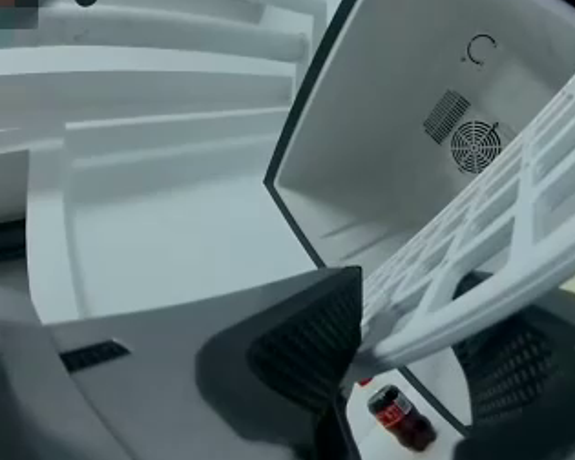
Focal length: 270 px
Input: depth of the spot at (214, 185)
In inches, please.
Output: approximately 37.7 in
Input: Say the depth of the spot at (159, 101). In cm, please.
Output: approximately 103.2 cm
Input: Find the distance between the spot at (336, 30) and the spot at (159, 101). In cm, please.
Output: approximately 100.0 cm
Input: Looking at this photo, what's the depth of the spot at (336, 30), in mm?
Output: approximately 237 mm
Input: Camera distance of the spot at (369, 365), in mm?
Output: approximately 96 mm
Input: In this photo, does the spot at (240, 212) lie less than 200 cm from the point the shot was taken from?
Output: yes
